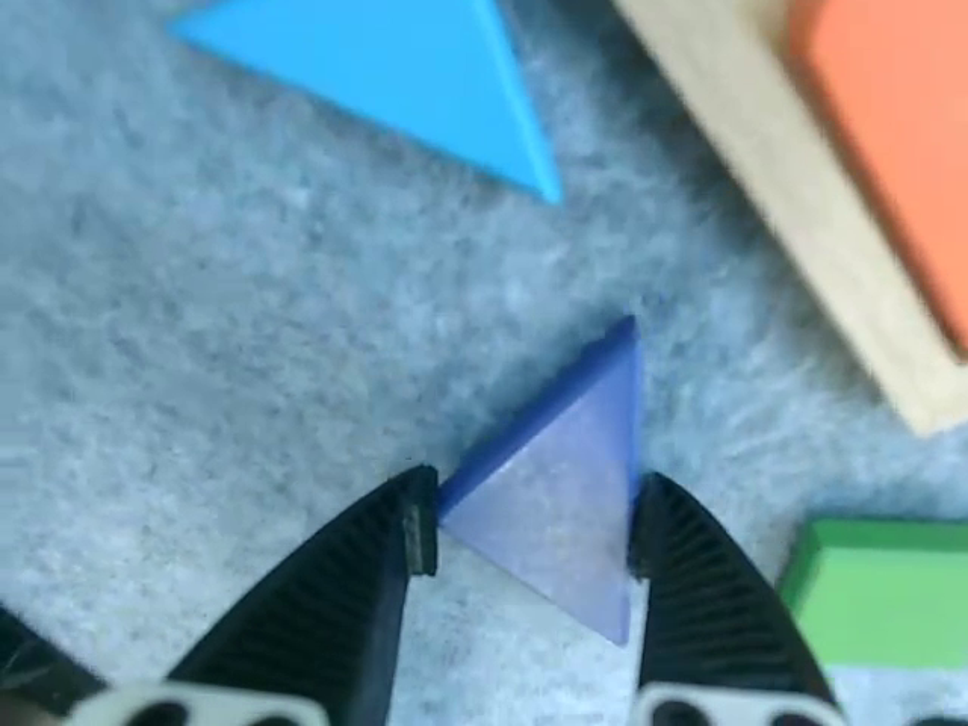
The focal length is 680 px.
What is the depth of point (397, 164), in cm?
8.9
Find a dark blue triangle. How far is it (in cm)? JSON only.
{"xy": [560, 484], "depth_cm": 10.5}
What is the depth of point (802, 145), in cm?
7.6
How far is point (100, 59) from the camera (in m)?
0.084
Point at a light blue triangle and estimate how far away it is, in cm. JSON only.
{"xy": [392, 67], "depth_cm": 7.4}
